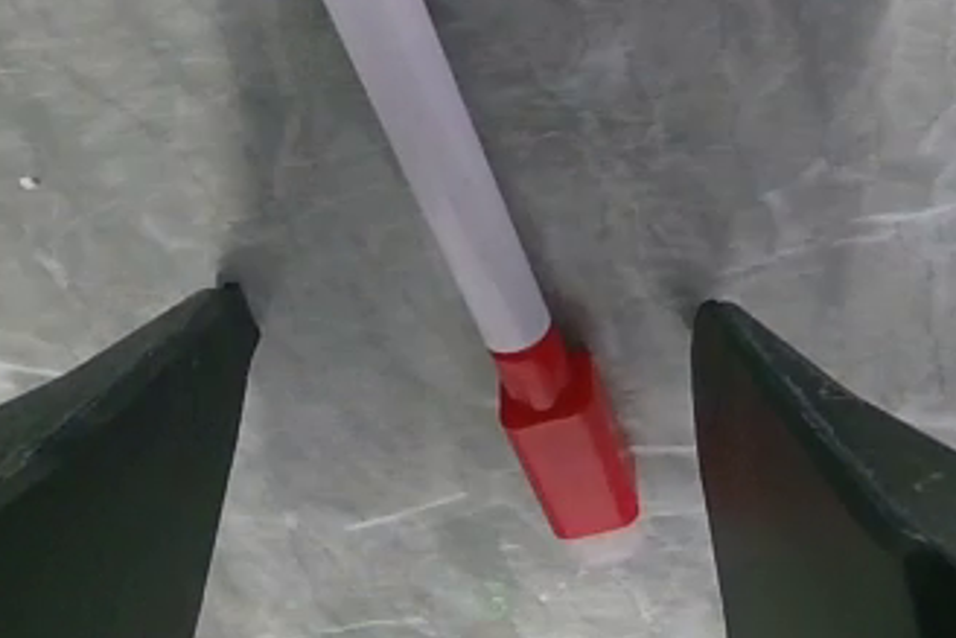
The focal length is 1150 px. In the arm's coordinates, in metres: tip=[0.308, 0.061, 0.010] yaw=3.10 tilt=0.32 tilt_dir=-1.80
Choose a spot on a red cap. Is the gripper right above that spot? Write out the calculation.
Red cap: pixel (561, 426)
Spot straight below the gripper: (469, 320)
Gap right in the picture ≈ 0.012 m
Gap up in the picture ≈ -0.013 m
Picture right, in the arm's axes = (cos(yaw), sin(yaw)) = (cos(3.10), sin(3.10)) = (-0.999, 0.042)
Picture up, in the arm's axes = (-sin(yaw), cos(yaw)) = (-0.042, -0.999)
Move = gap right · picture right + gap up · picture up = 0.012 · (-0.999, 0.042) + (-0.013) · (-0.042, -0.999) = (-0.011, 0.013) m
Target = tip + move = (0.308, 0.061) + (-0.011, 0.013) = (0.297, 0.074) m
Distance to move = √((-0.011)² + 0.013²) = 0.017 m
Lined up (within 0.02 m)? 0.017 < 0.02, so yes
